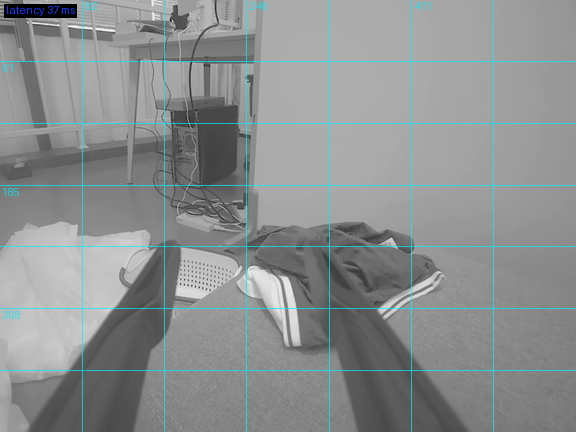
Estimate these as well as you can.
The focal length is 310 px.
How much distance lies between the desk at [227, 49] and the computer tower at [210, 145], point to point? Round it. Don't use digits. seventy-five centimetres
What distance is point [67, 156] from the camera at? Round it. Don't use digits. two hundred sixteen centimetres
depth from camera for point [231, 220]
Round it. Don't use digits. one hundred fifty-one centimetres
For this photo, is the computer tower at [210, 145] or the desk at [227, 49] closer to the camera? the desk
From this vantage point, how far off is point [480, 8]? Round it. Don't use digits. sixty-six centimetres
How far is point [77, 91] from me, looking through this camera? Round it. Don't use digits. two hundred ten centimetres
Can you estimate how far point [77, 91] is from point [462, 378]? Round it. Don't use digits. two hundred sixty-nine centimetres
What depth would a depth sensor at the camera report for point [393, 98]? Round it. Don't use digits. eighty centimetres
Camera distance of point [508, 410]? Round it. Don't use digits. twenty-six centimetres
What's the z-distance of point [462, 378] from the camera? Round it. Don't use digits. twenty-nine centimetres
